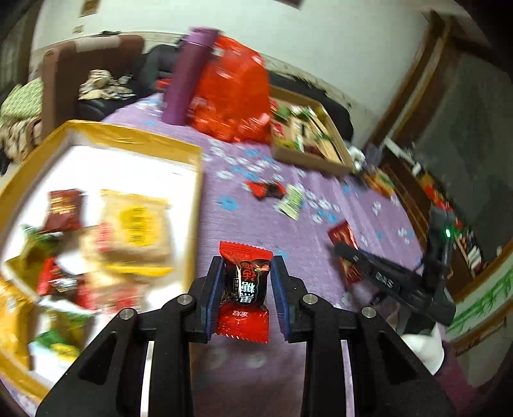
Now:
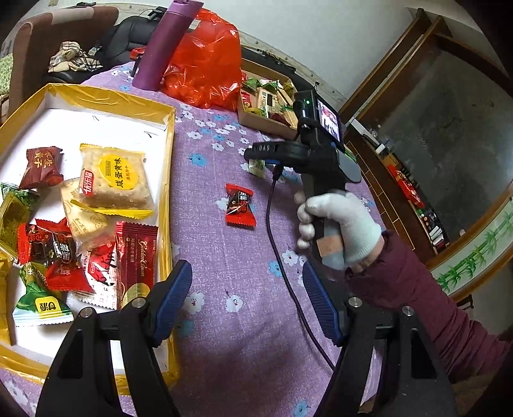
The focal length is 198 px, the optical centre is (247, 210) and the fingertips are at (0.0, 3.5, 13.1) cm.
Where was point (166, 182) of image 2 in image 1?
[191, 234]
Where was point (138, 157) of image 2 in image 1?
[160, 206]
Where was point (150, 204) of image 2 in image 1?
[169, 261]
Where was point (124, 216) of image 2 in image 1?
[141, 274]
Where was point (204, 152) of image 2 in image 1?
[234, 194]
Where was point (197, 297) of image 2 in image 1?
[219, 353]
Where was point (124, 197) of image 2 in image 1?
[141, 254]
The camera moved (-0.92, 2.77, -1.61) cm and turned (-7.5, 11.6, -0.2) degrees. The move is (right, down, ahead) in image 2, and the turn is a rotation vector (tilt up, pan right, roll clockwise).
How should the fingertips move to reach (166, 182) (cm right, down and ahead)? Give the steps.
Same point in image 1: (191, 234)
Lens distortion: too large to triangulate
Estimated depth ~ 16.3 cm
Right of the camera ~ -7.1 cm
Down from the camera ~ -2.5 cm
Offset = (right, down, depth) - fingertips = (-7.1, -2.5, 16.3) - (0.0, 3.5, 13.1) = (-7.1, -6.0, 3.2) cm
Between the fingers? no
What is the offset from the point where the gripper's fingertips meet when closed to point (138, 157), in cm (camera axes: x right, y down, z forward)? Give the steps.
Same point in image 1: (160, 206)
Lens distortion: too large to triangulate
Estimated depth ~ 18.8 cm
Right of the camera ~ -11.8 cm
Down from the camera ~ -5.8 cm
Offset = (right, down, depth) - fingertips = (-11.8, -5.8, 18.8) - (0.0, 3.5, 13.1) = (-11.8, -9.3, 5.7) cm
Between the fingers? no
